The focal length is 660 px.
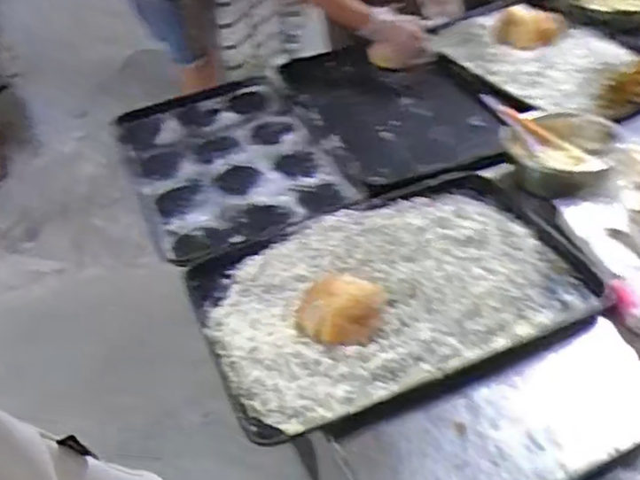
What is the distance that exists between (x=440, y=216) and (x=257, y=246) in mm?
318

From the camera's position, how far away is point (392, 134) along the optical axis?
1.367m

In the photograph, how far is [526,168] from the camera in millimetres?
1200

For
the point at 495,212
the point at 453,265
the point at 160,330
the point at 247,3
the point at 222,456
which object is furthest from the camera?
the point at 247,3

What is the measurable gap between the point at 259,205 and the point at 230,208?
0.177 feet

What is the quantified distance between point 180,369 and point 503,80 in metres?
1.108

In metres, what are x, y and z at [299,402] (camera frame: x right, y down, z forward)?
(-0.028, 0.219, 0.886)

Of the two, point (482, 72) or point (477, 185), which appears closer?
point (477, 185)

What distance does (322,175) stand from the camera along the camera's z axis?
4.181 ft

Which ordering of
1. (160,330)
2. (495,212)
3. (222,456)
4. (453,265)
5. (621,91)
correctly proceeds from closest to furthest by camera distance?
(453,265) → (495,212) → (621,91) → (222,456) → (160,330)

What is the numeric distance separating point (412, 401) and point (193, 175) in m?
0.655

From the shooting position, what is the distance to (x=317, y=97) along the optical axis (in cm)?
146.0

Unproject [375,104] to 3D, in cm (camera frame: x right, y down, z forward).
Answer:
(12.4, -30.2, 146.8)

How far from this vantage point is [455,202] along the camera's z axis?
1.168m

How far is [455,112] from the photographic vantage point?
140.3 cm

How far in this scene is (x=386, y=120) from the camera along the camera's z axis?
4.640ft

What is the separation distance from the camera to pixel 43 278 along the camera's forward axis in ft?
7.113

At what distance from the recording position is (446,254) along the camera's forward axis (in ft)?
3.440

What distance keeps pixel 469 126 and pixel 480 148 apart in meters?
0.113

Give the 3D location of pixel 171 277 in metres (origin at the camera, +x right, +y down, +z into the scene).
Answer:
(-0.464, 0.118, 2.053)

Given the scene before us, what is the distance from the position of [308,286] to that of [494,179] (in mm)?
427

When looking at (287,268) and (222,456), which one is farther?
(222,456)
